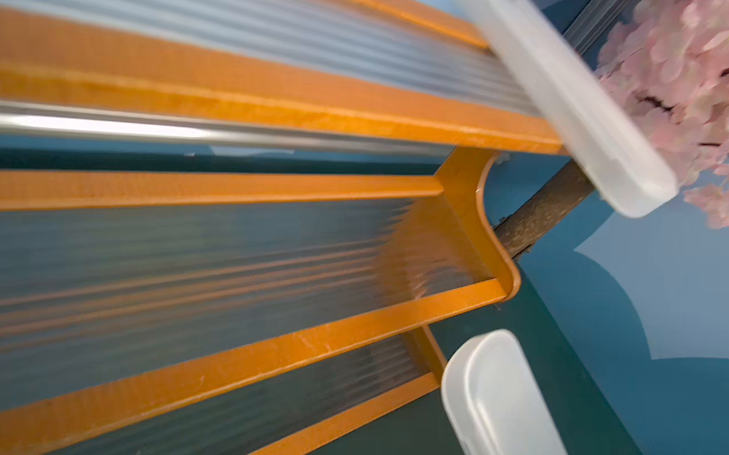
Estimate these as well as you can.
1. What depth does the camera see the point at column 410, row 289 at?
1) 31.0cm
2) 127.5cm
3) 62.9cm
1
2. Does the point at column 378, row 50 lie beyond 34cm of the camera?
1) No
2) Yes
1
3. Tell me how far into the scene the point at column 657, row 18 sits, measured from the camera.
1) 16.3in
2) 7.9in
1
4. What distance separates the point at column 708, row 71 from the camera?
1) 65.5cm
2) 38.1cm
2
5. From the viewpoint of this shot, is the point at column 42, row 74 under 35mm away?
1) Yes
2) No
2
